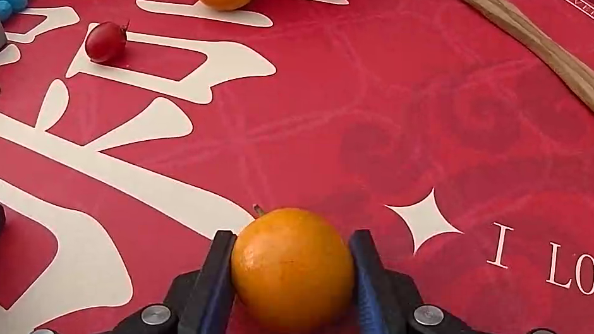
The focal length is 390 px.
- Jaw opening for the small orange at (290,263)? A rough figure will do.
- 0.03 meters
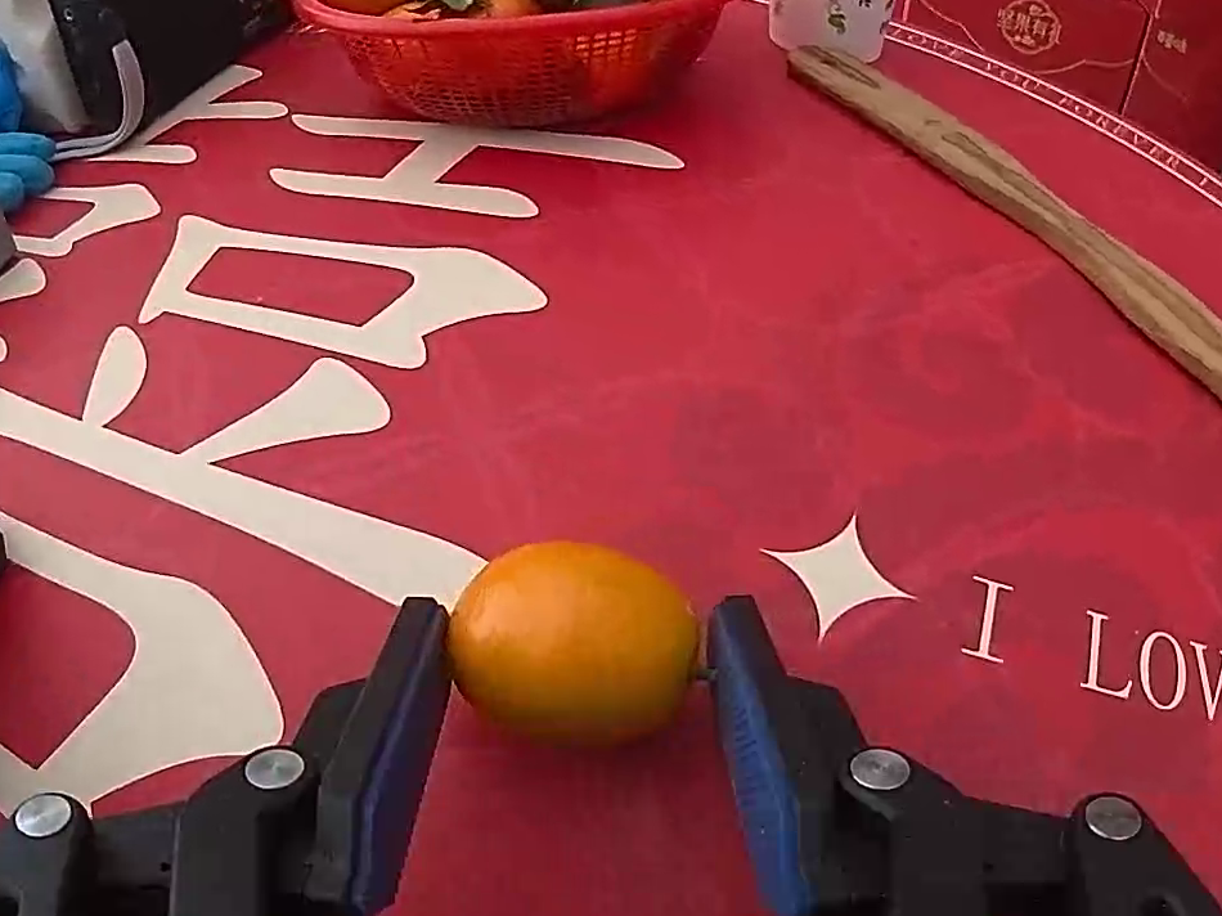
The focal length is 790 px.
- Jaw opening for the small orange fruit at (567,640)? A rough figure will do.
- 0.04 meters
